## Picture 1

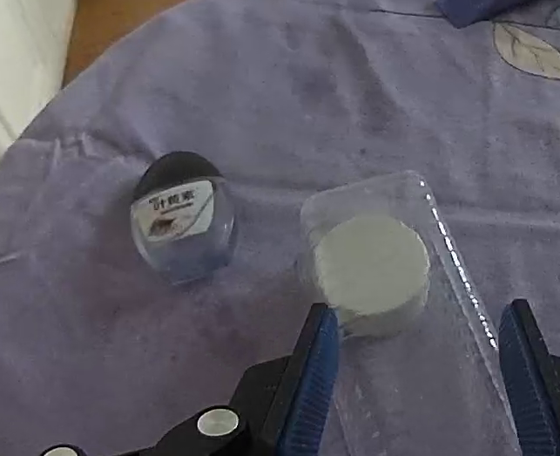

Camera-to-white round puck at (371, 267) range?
0.151 m from the camera.
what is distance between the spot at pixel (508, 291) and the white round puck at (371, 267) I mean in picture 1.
Looks like 0.048 m.
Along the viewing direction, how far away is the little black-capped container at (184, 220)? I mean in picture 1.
It's 0.179 m away.
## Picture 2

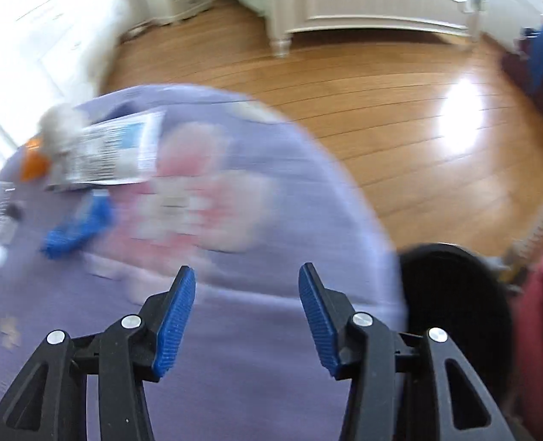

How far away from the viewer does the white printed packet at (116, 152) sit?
Somewhere near 0.200 m.
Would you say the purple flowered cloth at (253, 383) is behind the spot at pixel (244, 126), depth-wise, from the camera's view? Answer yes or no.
no
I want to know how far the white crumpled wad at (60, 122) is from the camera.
About 0.187 m.
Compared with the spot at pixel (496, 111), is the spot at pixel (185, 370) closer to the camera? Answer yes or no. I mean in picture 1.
yes
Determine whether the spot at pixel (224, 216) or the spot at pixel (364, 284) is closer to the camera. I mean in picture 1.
Closer: the spot at pixel (364, 284)
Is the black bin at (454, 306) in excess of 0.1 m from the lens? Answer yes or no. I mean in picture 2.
yes
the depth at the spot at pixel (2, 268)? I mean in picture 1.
It's 0.193 m away.
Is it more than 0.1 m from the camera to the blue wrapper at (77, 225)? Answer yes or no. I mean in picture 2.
yes
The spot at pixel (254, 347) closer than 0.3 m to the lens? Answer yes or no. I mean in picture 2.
yes
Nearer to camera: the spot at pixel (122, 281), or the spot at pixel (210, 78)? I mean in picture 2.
The spot at pixel (122, 281) is nearer.
